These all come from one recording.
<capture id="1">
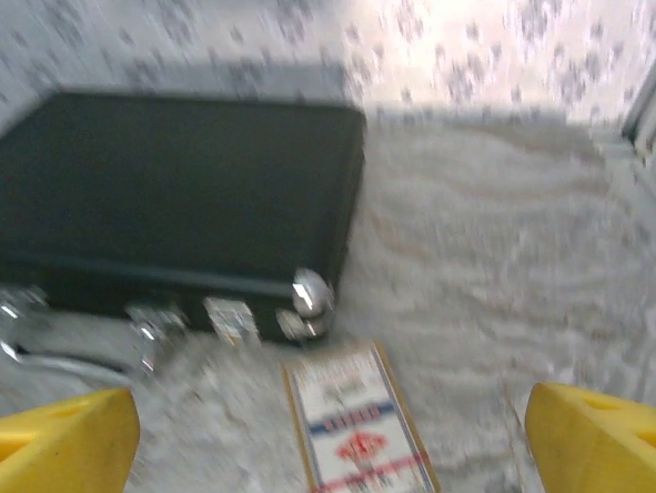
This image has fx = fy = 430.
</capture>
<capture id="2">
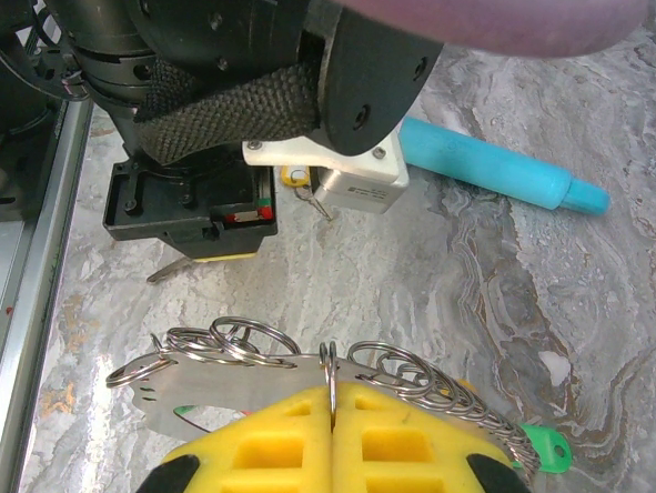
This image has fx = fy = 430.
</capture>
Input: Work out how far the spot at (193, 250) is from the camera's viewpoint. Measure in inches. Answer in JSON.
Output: {"estimate_in": 7.7}
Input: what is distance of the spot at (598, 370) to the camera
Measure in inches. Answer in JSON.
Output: {"estimate_in": 10.3}
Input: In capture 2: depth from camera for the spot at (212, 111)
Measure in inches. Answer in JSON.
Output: {"estimate_in": 3.9}
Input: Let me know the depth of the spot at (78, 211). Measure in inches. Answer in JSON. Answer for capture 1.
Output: {"estimate_in": 10.8}
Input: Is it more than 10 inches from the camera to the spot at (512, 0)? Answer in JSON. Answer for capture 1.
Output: {"estimate": true}
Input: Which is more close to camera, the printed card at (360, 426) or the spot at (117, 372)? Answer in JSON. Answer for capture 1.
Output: {"estimate": "printed card at (360, 426)"}
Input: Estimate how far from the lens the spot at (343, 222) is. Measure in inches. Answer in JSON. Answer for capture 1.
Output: {"estimate_in": 11.2}
